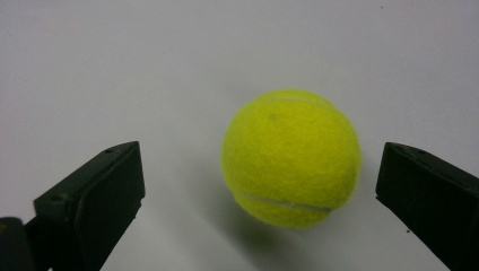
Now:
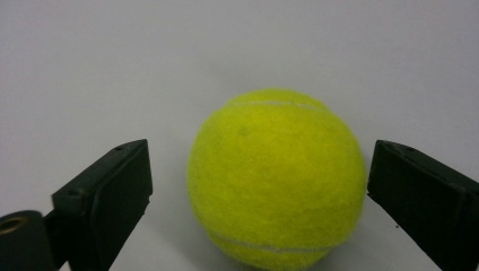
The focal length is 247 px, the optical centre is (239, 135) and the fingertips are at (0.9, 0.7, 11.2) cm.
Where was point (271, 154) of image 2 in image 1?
[293, 134]
